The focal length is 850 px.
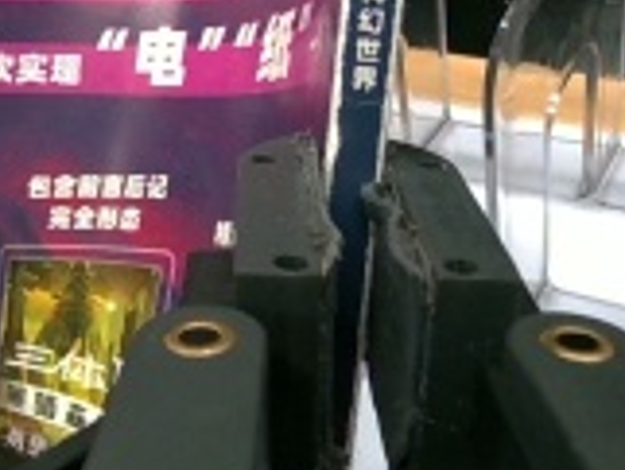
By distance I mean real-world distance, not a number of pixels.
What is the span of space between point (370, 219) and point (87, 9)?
0.073 meters

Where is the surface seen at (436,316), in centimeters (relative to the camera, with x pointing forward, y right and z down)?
(8.1, 1.2, 0.8)

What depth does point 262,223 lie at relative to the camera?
8.9cm

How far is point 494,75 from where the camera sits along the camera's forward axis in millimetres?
219

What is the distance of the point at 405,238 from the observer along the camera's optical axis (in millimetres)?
90

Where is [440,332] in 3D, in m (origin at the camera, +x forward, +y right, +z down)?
(0.081, 0.012, 0.009)

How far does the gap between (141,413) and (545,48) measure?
0.714 ft

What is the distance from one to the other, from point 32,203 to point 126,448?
0.092 metres

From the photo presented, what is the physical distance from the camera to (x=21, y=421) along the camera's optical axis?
5.90 inches

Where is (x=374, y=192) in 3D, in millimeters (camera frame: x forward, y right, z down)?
(98, 7, -5)

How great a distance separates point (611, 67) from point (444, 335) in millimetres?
284

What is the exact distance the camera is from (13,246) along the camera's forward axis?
0.144 m

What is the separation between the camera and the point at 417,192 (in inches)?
3.78

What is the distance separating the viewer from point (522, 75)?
0.782 ft

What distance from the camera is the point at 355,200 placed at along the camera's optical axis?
3.91 inches

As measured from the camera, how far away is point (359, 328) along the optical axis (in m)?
0.096
